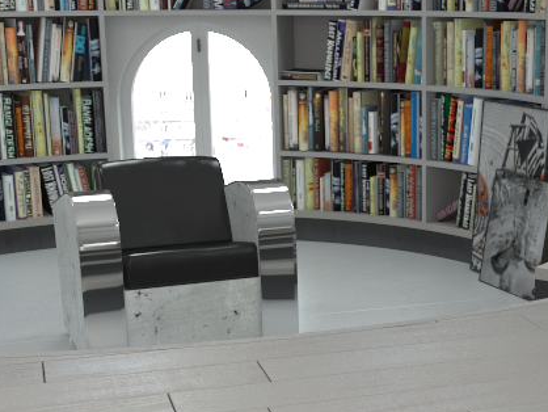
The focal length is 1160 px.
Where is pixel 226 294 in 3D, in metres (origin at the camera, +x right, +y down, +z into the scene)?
(-0.18, 0.34, 4.47)

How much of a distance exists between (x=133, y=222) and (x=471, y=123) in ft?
6.47

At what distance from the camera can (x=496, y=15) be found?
5.58 metres

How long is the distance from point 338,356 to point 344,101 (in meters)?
4.23

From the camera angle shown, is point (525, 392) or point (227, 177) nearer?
point (525, 392)

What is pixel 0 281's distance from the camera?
5895 millimetres

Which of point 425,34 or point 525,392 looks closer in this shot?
point 525,392

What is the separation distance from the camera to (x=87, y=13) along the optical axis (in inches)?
255

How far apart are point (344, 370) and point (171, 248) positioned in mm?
2369

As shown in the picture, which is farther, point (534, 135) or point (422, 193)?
point (422, 193)

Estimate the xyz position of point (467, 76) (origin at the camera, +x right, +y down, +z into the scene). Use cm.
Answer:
(98, -66, 589)

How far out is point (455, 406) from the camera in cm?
197

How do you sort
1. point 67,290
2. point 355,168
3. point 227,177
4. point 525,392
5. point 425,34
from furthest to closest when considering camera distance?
point 227,177
point 355,168
point 425,34
point 67,290
point 525,392

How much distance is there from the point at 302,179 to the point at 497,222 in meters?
1.45

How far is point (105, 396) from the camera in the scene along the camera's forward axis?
2087mm

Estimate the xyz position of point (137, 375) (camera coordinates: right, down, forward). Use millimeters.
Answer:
(-253, 317, 2195)

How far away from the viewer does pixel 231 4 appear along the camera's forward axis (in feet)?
21.3

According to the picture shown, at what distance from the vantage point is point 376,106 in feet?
21.1

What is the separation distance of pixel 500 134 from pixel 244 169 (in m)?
26.6

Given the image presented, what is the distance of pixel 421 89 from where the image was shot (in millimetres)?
6062

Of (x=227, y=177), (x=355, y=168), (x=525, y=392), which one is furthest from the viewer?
(x=227, y=177)

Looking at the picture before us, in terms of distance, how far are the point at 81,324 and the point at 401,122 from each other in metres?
2.48

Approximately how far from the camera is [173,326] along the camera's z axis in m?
4.43
